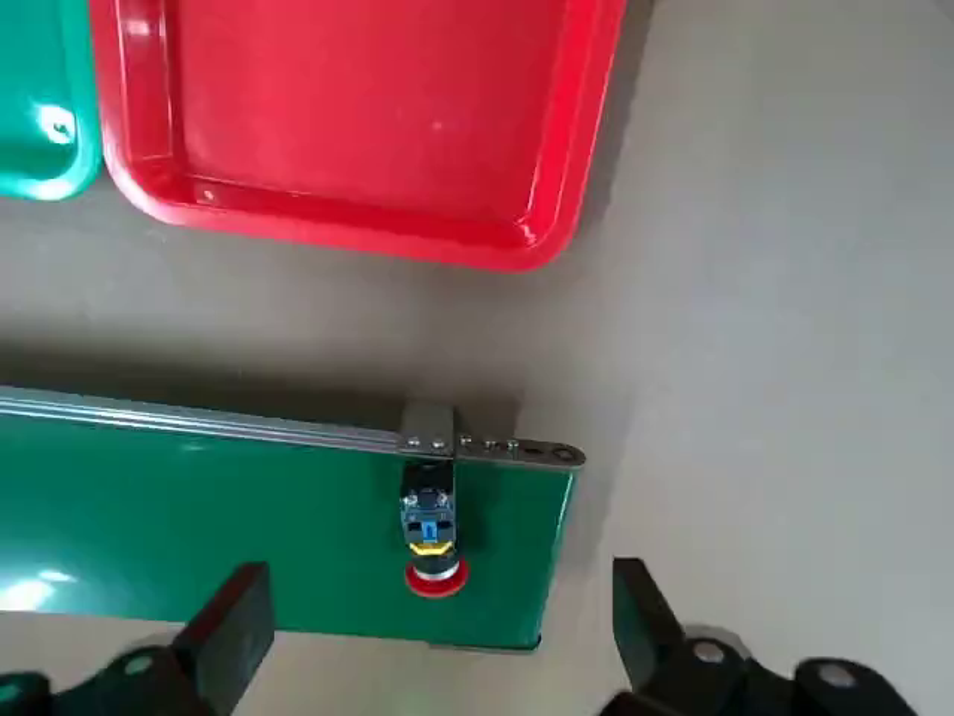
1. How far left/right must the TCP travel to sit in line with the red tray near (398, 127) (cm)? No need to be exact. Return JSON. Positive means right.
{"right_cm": -4}
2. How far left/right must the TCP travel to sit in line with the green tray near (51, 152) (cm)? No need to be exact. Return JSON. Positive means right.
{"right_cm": -24}
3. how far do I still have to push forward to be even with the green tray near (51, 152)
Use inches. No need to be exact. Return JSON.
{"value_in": 8}
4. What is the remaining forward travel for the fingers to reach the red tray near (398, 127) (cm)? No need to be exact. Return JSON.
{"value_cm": 20}
